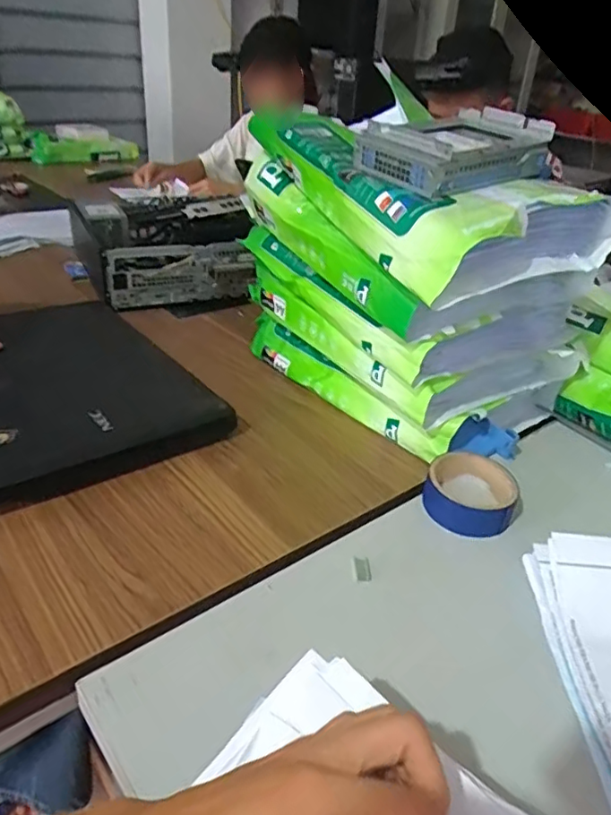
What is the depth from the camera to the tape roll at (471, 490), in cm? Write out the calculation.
Opposite edges: (422, 495), (520, 495)
Actual span across the view ≈ 9.3 cm
Span in the image = 520 − 422 = 98 px
Focal length ≈ 590 px
Distance = focal length × actual span ÷ span in the image = 590 × 9.3 ÷ 98 = 56.0 cm
